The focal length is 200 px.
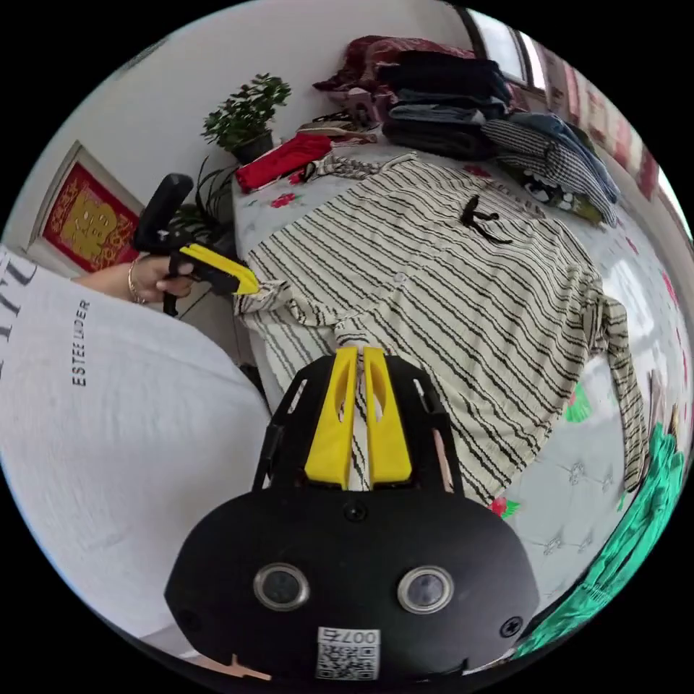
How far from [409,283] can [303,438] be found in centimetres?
30.0

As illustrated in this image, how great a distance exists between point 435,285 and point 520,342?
0.160 meters

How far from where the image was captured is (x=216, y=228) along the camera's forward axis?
1.110 metres

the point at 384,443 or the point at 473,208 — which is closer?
the point at 384,443

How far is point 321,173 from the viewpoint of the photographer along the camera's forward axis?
1.744 feet

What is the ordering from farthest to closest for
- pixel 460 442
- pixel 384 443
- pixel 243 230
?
pixel 243 230 → pixel 460 442 → pixel 384 443

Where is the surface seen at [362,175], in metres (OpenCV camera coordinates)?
(0.046, -0.547, 0.479)

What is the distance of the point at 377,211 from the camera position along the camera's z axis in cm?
38.9

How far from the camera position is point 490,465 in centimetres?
19.7

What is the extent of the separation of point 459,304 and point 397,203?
29.3cm

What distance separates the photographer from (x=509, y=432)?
0.675 ft

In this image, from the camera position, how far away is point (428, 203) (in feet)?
1.200

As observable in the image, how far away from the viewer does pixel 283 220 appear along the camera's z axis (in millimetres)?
461

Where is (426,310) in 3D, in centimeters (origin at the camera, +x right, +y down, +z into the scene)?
(12.0, -6.5, 28.8)

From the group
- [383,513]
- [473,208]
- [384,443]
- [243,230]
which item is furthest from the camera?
[243,230]

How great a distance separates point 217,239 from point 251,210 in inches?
34.86

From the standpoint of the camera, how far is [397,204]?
38.0 cm

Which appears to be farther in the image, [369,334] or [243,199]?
[243,199]

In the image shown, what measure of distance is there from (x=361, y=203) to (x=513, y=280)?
376 mm

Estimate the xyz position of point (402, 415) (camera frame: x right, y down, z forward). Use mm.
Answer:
(22, 24, 76)

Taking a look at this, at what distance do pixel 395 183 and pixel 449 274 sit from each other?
35.1 cm

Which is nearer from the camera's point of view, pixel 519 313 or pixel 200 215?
pixel 519 313

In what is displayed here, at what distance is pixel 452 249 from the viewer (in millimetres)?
310
